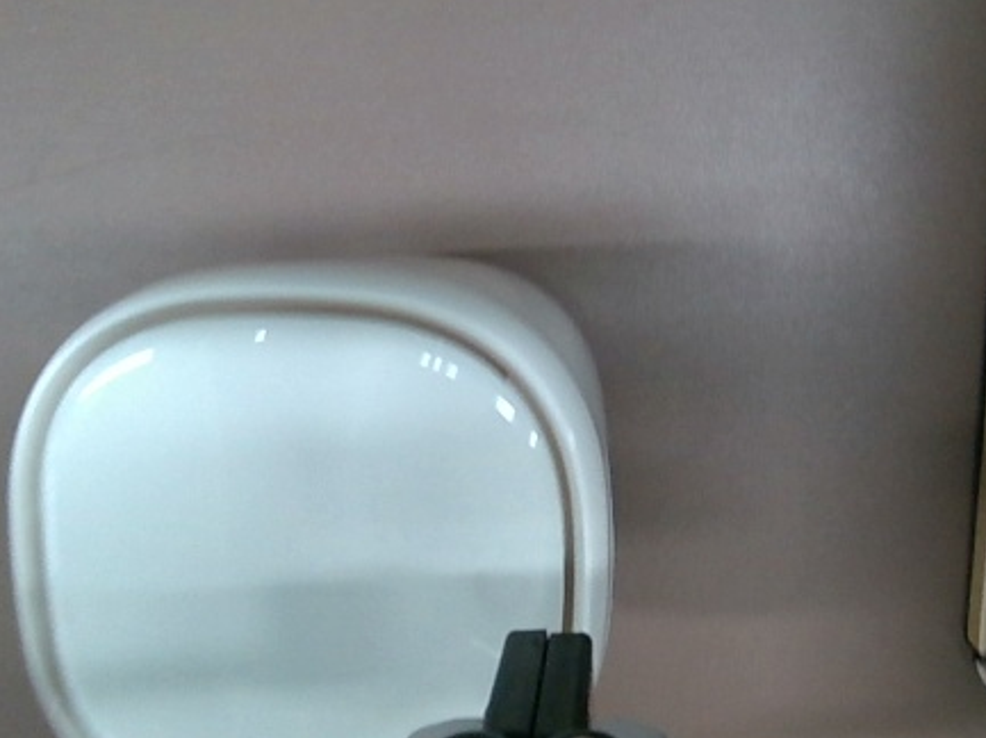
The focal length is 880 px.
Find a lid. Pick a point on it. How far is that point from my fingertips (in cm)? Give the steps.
Where the fingertips would meet: pixel (556, 660), depth ≈ 15.5 cm
Lid: pixel (306, 540), depth ≈ 19.2 cm
Ahead = object depth − fingertip depth = 19.2 − 15.5 = 3.7 cm
Right of the fingertips ≈ -5.7 cm
Down from the fingertips ≈ -1.3 cm
Straight-line distance = √(ahead² + right² + down²) = √(3.7² + (-5.7)² + (-1.3)²) = 6.9 cm
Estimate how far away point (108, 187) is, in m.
0.297
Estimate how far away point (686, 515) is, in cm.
31.4
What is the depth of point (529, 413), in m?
0.187
